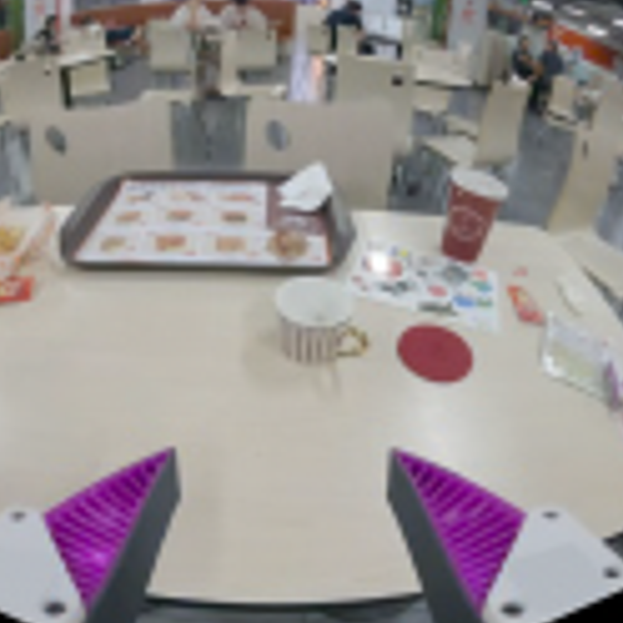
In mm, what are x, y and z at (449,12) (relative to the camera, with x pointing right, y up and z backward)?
(2119, 4378, -5137)

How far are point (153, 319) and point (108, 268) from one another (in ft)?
0.398

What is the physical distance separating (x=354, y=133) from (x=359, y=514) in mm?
806

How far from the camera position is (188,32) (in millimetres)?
3130

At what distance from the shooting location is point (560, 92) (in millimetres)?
3330

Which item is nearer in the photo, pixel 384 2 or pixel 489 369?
pixel 489 369

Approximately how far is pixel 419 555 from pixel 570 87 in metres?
4.602

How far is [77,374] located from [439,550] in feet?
1.352

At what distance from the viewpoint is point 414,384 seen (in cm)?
44.4

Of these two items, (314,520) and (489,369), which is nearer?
(314,520)

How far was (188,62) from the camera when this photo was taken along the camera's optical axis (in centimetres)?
314.7

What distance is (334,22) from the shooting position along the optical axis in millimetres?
4093

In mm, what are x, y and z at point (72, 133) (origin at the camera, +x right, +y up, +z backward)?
(-522, 390, -804)

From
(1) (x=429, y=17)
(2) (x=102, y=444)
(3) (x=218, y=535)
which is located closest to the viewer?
(3) (x=218, y=535)

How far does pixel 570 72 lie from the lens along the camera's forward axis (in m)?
4.512

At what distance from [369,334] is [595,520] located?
12.94 inches

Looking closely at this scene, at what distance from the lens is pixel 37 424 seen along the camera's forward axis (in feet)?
1.139

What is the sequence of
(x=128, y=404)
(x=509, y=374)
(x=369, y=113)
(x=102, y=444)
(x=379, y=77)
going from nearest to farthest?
(x=102, y=444) < (x=128, y=404) < (x=509, y=374) < (x=369, y=113) < (x=379, y=77)

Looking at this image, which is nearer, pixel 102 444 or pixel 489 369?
pixel 102 444

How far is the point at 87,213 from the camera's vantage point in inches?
24.10

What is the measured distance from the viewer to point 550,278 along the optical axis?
633 millimetres

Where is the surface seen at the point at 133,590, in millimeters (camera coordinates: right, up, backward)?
(-40, -66, -81)

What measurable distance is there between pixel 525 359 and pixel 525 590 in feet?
1.550
